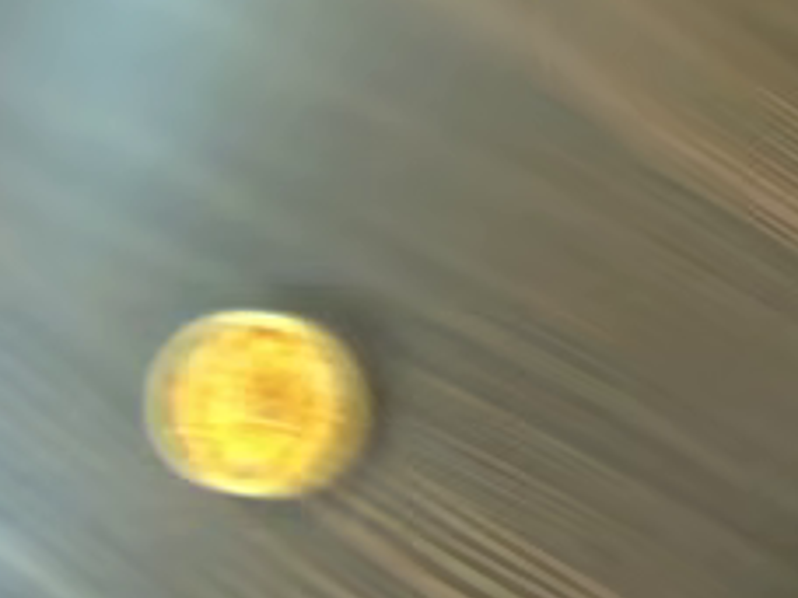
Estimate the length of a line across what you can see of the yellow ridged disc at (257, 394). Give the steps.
Physical size ≈ 5.1 cm
Endpoints: (243, 495), (270, 312)
Size in pixels = sqrt((270 - 243)^2 + (495 - 312)^2) = 185 px
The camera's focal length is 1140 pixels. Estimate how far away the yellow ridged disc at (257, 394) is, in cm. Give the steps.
Distance from the camera = focal length * physical size / size in pixels = 1140 * 5.1 / 185 = 31.4 cm
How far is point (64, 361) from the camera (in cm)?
33.0
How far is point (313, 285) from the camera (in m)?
0.337
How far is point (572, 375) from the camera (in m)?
0.343
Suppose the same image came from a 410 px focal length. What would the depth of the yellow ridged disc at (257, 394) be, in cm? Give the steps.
Distance from the camera = focal length * physical size / size in pixels = 410 * 5.1 / 185 = 11.3 cm
